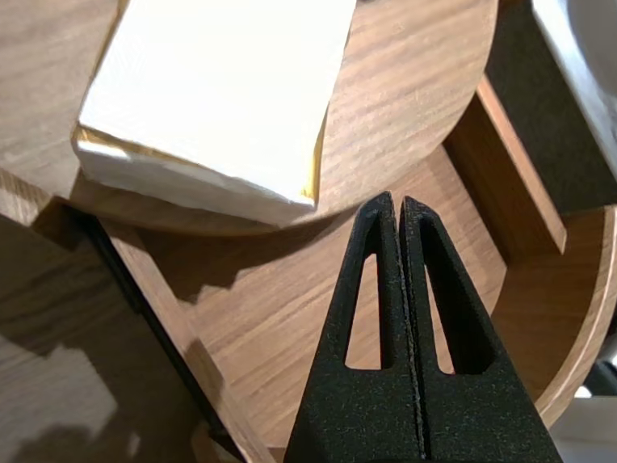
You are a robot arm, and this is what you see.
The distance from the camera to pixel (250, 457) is 29.8 cm.
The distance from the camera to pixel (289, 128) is 15.5 cm.
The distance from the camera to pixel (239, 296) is 36.4 cm.
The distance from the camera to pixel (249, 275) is 36.7 cm.
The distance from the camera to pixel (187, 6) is 15.0 cm.
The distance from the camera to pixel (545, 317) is 35.5 cm.
